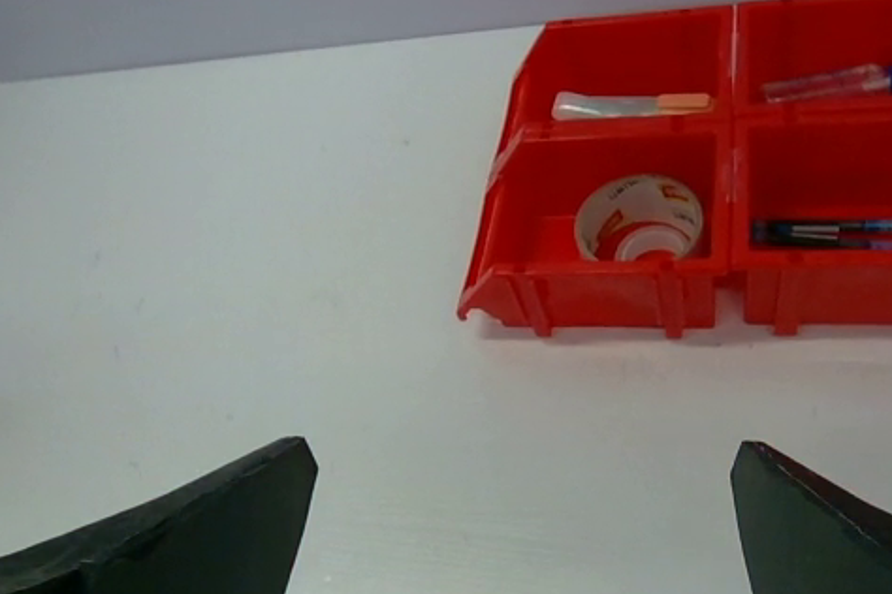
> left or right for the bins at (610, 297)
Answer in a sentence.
In this image, the bins at (610, 297) sits on the gripper's right.
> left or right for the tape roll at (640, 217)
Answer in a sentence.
In this image, the tape roll at (640, 217) sits on the gripper's right.
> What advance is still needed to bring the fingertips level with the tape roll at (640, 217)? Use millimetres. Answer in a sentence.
The along-axis distance from the fingertips to the tape roll at (640, 217) works out to 331 millimetres.
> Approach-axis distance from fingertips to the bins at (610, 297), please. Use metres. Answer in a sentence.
The remaining forward travel before the fingers are even with the bins at (610, 297) is 0.247 metres.
